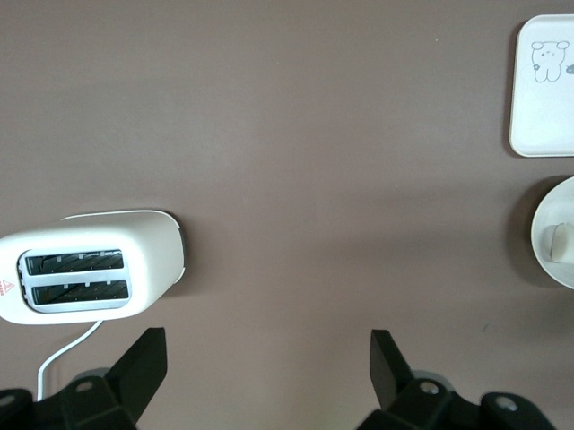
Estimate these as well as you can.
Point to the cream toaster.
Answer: (x=91, y=278)
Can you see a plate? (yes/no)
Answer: Yes.
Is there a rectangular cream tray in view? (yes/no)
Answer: Yes.
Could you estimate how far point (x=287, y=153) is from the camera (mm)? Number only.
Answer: 585
